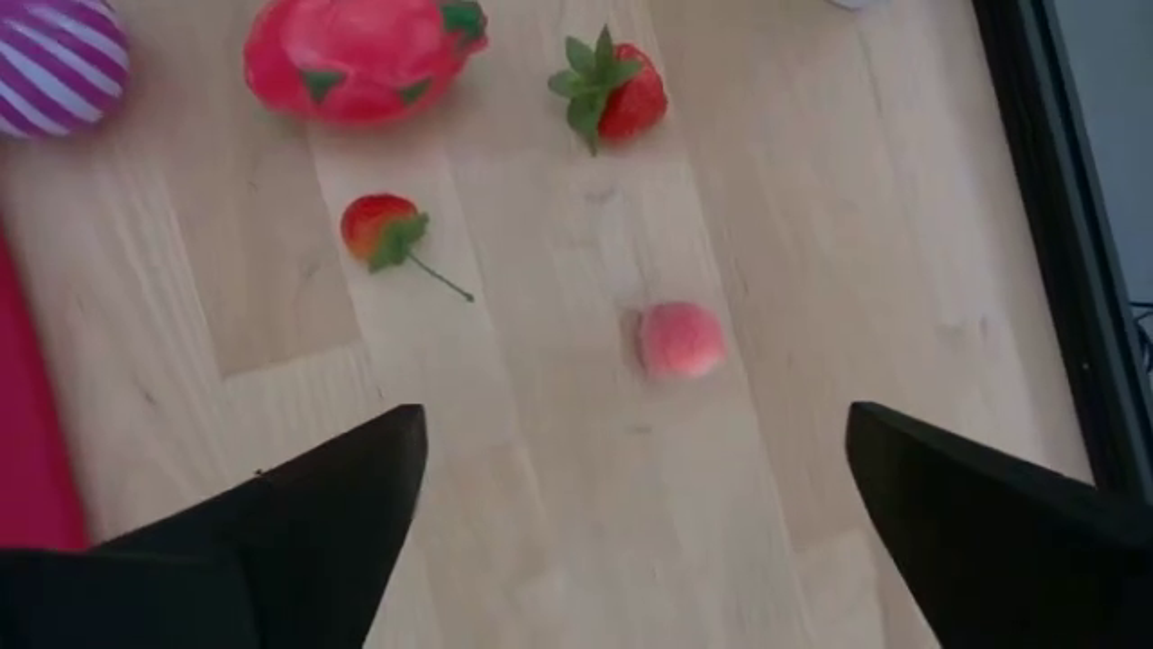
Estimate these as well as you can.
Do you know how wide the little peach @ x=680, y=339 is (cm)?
Looks like 3.2 centimeters.
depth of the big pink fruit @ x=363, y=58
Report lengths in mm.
175 millimeters.
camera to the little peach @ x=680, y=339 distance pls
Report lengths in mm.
212 millimeters from the camera.
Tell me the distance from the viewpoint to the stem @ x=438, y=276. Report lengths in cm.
I'd say 20.0 centimeters.
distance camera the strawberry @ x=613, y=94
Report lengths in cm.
It's about 20.7 centimeters away.
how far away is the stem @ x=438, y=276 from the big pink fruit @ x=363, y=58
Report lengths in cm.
Estimated: 7.1 centimeters.
